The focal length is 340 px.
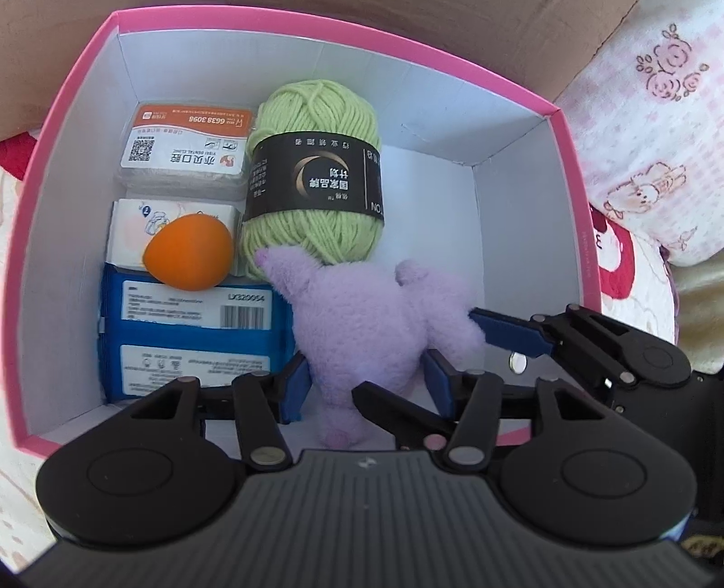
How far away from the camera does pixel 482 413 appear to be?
0.08 m

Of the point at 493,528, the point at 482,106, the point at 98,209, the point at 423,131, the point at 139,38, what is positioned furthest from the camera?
the point at 423,131

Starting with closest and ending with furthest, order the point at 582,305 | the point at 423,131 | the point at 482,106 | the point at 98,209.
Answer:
the point at 98,209 < the point at 582,305 < the point at 482,106 < the point at 423,131

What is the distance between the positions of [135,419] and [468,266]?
0.817ft

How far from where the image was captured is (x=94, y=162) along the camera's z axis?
0.425ft

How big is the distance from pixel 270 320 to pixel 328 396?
0.06 m

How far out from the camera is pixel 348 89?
0.571 ft

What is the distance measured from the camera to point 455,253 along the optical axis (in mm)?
262

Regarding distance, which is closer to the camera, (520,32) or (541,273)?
(520,32)

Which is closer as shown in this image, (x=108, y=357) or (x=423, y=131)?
(x=108, y=357)

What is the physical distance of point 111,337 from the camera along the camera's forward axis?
0.506 ft

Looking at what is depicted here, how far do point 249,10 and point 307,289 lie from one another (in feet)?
0.48

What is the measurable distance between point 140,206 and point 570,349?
0.25 meters

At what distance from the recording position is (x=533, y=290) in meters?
0.22

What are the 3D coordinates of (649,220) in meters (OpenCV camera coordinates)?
(0.423, -0.087, 0.363)

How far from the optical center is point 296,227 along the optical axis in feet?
0.52

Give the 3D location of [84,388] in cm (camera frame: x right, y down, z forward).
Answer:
(-15.2, 5.9, 12.8)

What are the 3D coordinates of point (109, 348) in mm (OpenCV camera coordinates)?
(-149, 41, 153)

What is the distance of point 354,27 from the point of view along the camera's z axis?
137mm

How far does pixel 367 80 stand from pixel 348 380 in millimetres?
167

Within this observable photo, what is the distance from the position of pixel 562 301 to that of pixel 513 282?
5.0 centimetres

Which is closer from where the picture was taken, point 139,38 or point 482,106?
point 139,38

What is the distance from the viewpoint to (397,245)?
0.800 feet
